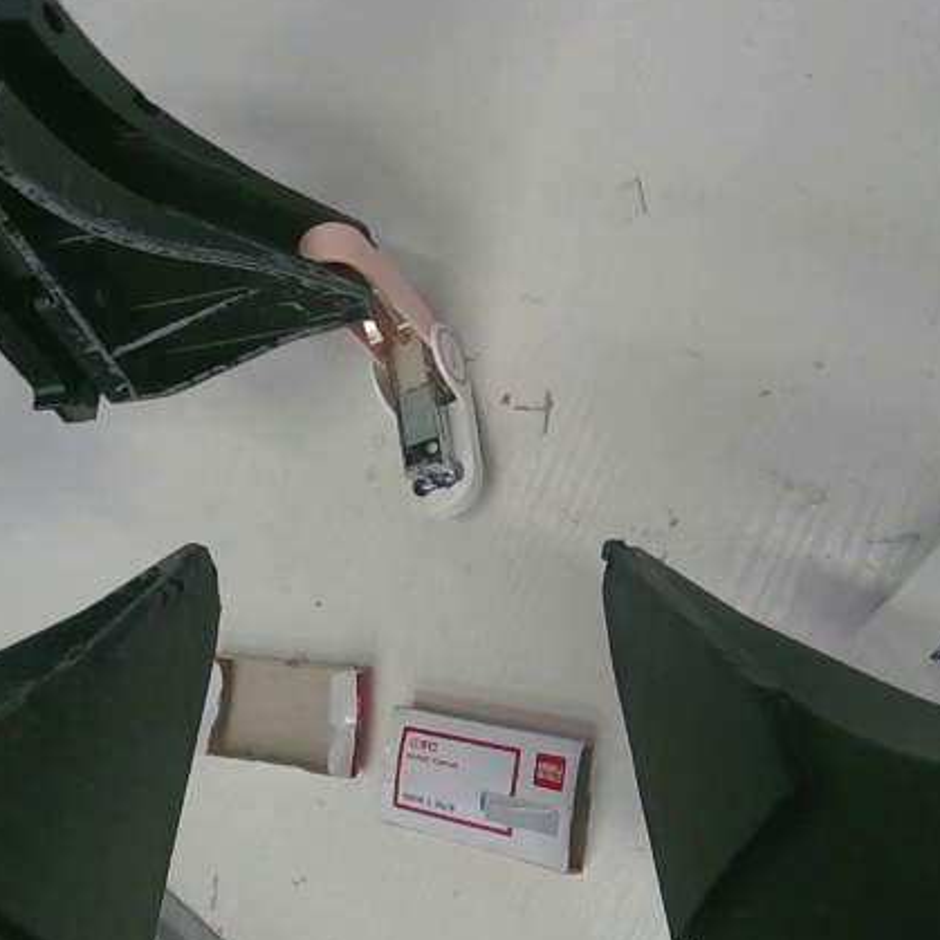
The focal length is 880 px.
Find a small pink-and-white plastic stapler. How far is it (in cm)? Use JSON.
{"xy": [438, 413], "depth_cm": 29.2}
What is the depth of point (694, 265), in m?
0.279
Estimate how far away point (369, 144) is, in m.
0.355
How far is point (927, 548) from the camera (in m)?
0.234
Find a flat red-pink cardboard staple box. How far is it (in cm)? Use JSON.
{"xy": [485, 784], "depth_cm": 27.4}
